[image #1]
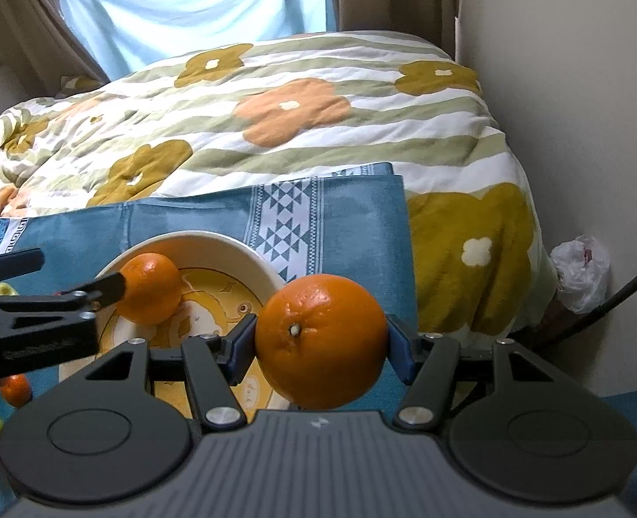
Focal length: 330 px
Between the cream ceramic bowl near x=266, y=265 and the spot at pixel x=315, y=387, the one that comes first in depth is the spot at pixel x=315, y=387.
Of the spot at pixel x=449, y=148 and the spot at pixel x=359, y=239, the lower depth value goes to the spot at pixel x=359, y=239.
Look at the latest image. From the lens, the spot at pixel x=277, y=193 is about 0.308 meters away.
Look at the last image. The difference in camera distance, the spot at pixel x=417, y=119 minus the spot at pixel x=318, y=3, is -0.485 meters.
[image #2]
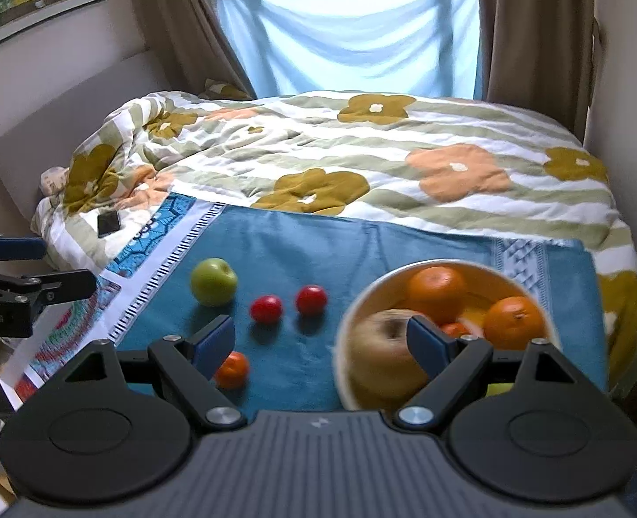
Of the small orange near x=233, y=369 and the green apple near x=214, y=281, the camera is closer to the small orange.
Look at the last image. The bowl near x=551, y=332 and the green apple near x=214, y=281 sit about 0.338 meters from each other.
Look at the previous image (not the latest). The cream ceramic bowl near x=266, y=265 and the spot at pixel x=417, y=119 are 0.564 meters apart.
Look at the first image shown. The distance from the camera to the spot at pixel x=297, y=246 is 0.277 meters.
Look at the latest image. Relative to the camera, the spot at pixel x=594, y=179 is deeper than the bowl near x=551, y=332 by 0.416 meters.
